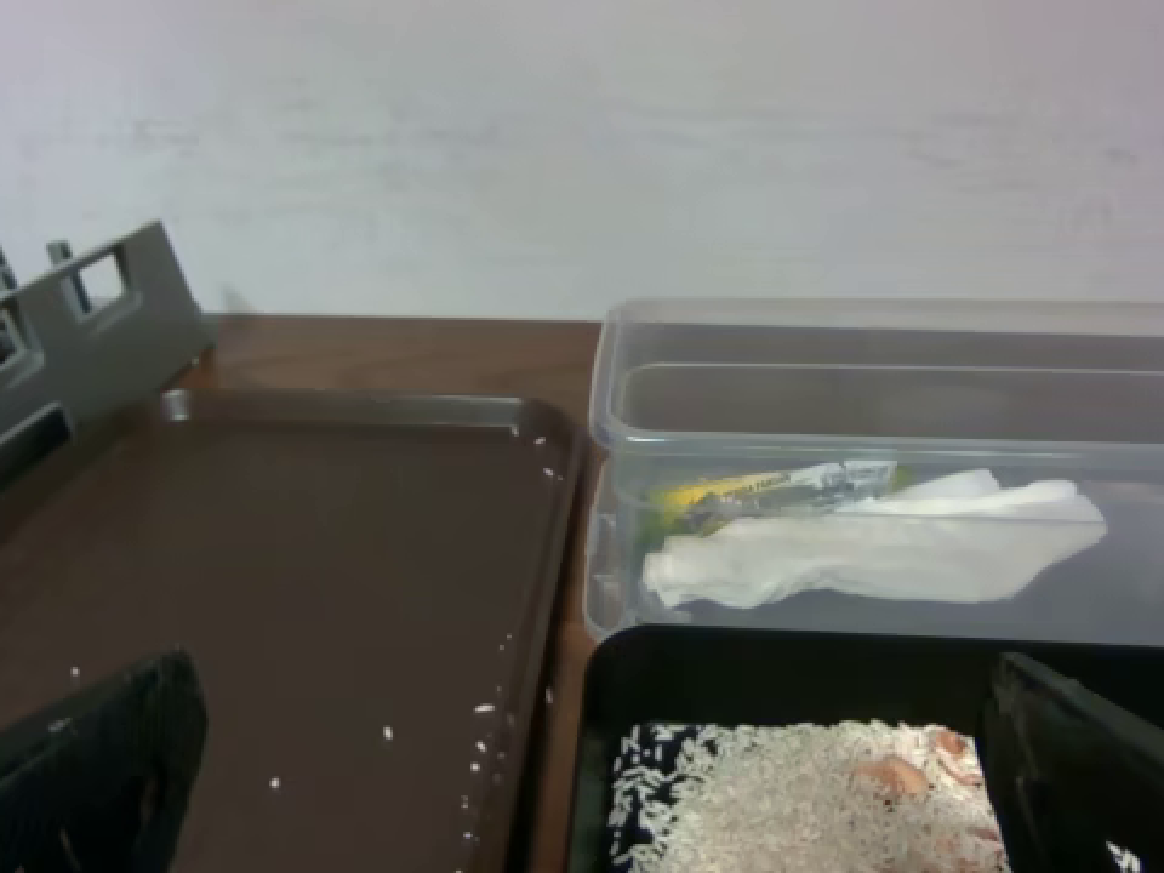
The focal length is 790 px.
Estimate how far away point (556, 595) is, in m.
0.35
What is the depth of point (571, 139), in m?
0.56
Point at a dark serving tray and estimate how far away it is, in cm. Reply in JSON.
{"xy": [309, 534], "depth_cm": 39.2}
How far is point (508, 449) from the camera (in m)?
0.46
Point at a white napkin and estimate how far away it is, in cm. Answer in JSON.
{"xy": [956, 541], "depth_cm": 33.9}
